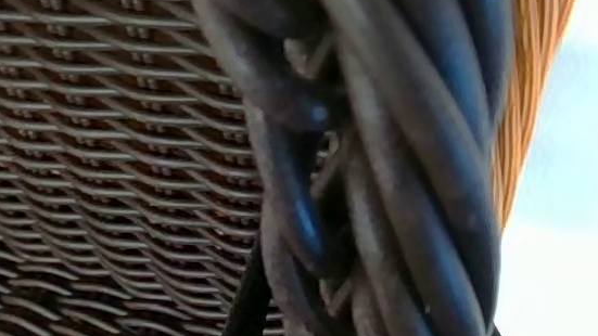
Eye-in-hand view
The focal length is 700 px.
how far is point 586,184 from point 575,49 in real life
5.1 centimeters

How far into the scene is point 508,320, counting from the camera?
29.7 centimeters

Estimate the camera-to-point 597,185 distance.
25.5 centimeters

